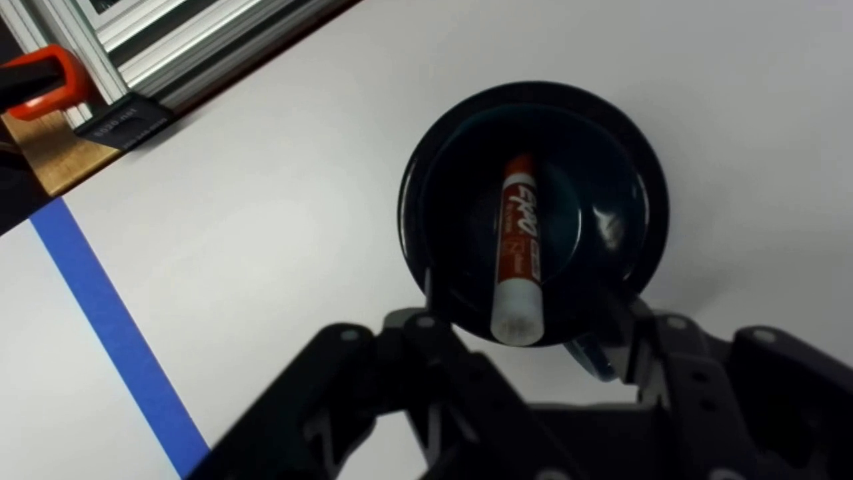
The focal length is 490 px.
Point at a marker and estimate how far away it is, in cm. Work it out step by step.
Location: (518, 244)
Edge pixels: (497, 250), (540, 250)
Span in pixels = 540 − 497 = 43 px
Physical span ≈ 1.7 cm
Distance from the camera = focal length × physical span ÷ span in pixels = 490 × 1.7 ÷ 43 = 19.4 cm
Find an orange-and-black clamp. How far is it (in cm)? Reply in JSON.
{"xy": [53, 83], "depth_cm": 24.9}
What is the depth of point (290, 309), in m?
0.289
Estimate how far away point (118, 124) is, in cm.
27.2
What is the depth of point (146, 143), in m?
0.298
